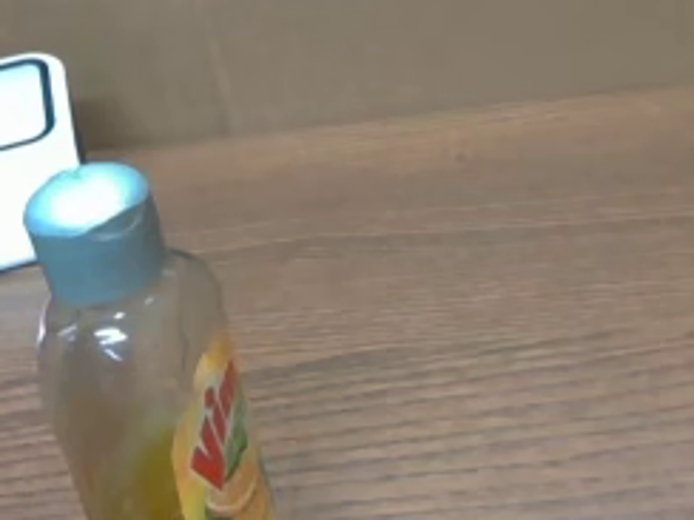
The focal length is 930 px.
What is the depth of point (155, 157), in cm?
64.7
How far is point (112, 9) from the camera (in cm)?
63.3
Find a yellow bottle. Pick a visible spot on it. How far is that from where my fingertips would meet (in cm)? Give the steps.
Where the fingertips would meet: pixel (376, 474), depth ~ 9.5 cm
Yellow bottle: pixel (137, 356), depth ~ 22.8 cm
Forward = object depth - fingertip depth = 22.8 - 9.5 = 13.3 cm
Right of the fingertips ~ -5.9 cm
Down from the fingertips ~ 2.0 cm
Straight-line distance = sqrt(forward**2 + right**2 + down**2) = sqrt(13.3**2 + (-5.9)**2 + 2.0**2) = 14.7 cm
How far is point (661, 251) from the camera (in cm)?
44.8
